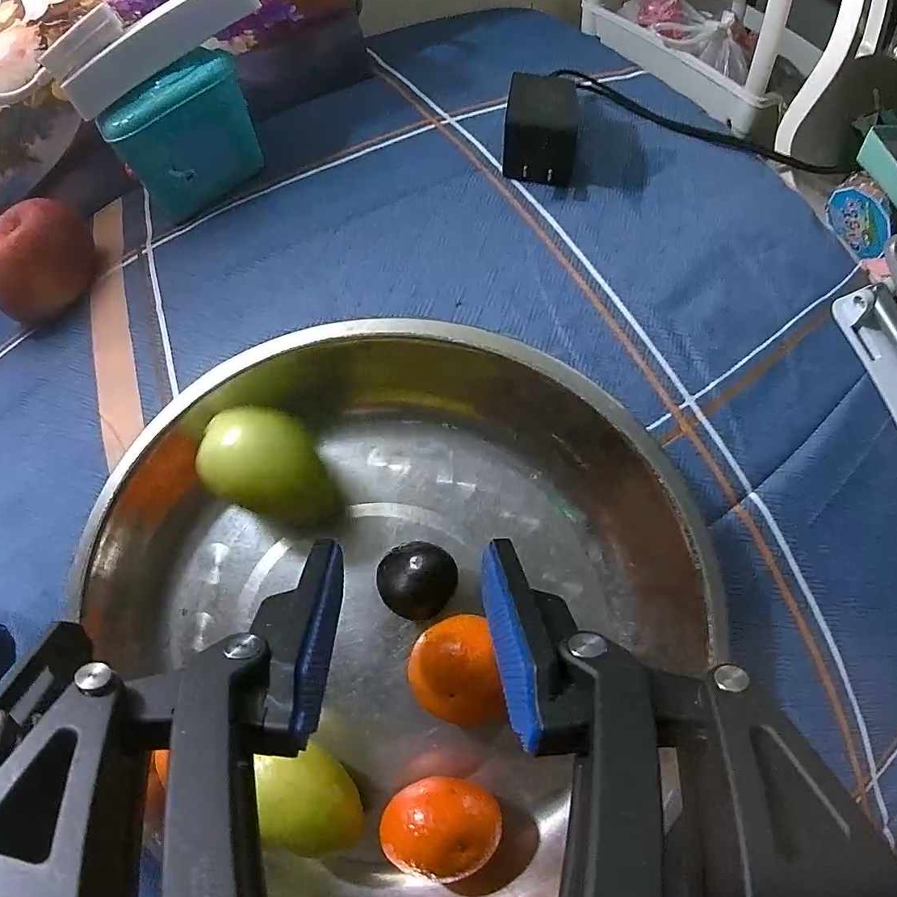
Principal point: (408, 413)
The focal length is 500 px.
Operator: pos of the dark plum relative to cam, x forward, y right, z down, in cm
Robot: (15.3, 0.3, 4.9)
